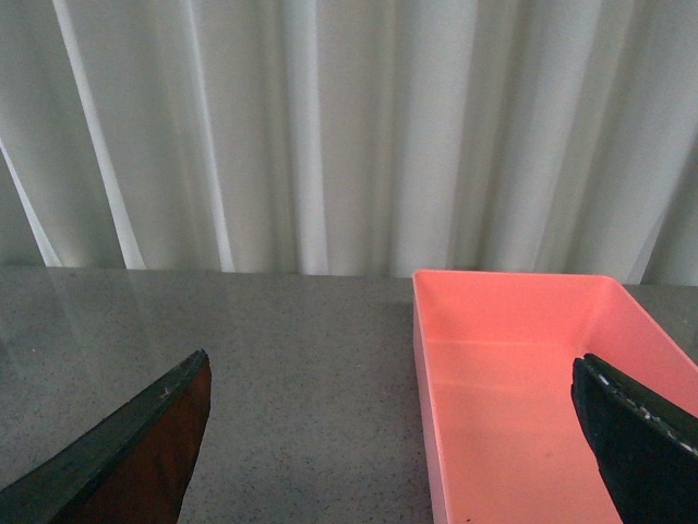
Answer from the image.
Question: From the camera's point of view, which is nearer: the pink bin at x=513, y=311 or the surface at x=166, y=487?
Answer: The surface at x=166, y=487, it seems.

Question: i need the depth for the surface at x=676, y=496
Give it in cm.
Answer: Close to 7.2 cm.

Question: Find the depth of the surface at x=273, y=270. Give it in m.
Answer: Looks like 0.770 m.

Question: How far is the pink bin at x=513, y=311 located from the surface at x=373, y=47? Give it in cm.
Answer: Roughly 39.1 cm in a straight line.

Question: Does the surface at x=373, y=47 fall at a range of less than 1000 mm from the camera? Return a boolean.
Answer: true

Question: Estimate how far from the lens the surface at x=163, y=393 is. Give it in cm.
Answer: 8.1 cm from the camera.

